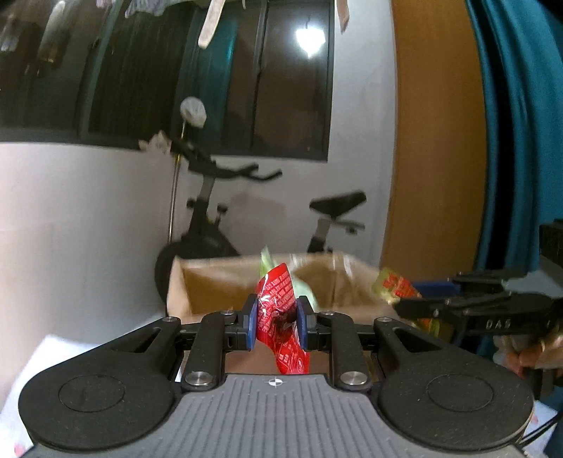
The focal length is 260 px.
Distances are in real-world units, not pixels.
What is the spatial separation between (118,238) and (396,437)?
4.339ft

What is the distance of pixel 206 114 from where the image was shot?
1557mm

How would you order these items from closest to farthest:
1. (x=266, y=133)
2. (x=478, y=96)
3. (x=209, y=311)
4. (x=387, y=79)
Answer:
1. (x=209, y=311)
2. (x=478, y=96)
3. (x=387, y=79)
4. (x=266, y=133)

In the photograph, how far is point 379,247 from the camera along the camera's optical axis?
4.043 feet

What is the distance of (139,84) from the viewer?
3.854 feet

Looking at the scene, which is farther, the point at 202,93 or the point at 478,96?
the point at 202,93

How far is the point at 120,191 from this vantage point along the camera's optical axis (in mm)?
1087

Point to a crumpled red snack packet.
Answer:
(279, 310)

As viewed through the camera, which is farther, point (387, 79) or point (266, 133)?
point (266, 133)

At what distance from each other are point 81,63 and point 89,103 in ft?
0.75

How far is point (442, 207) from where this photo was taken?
25.56 inches

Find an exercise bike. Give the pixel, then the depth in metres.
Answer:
(221, 210), 1.178 metres

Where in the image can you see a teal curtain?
(520, 123)

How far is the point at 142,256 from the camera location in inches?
50.59

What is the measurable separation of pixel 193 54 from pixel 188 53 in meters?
0.03

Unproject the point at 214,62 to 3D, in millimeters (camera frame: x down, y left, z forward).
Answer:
(-1233, 422, 1501)

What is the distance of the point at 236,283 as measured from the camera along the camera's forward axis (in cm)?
39.2

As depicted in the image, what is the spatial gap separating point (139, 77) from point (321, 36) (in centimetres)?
110.2

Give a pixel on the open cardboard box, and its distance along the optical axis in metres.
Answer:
(218, 282), 0.385 metres

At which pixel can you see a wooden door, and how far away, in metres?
(436, 140), 0.620 metres

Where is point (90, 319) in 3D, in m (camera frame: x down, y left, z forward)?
(0.368, 0.840, 0.939)

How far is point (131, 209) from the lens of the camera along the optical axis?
1.18 m
